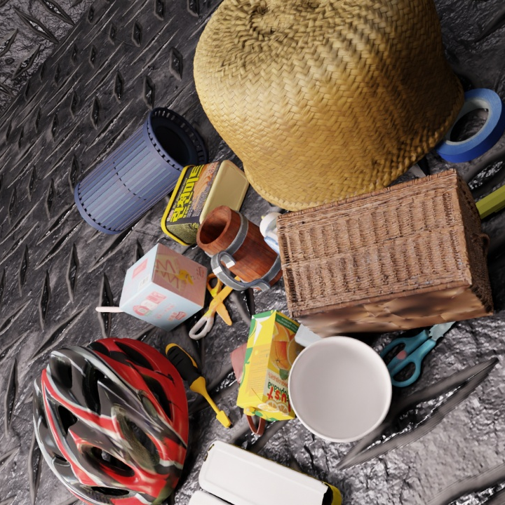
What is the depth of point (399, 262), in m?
0.589
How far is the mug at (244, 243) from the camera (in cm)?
87.3
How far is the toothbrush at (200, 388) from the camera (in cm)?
87.9
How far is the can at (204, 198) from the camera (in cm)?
105.4
